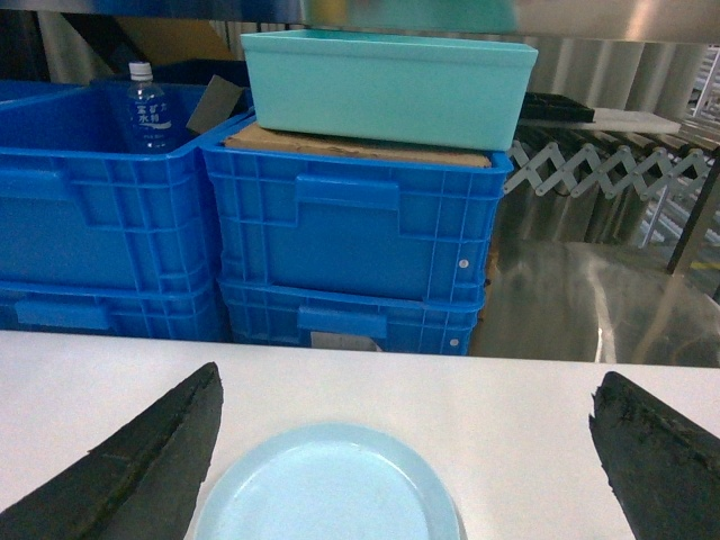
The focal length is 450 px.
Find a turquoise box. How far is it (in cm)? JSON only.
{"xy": [388, 84], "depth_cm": 47.9}
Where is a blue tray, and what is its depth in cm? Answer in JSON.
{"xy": [327, 489], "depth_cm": 35.8}
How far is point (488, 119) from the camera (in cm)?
47.9
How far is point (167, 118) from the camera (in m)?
0.73
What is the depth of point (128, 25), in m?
1.20
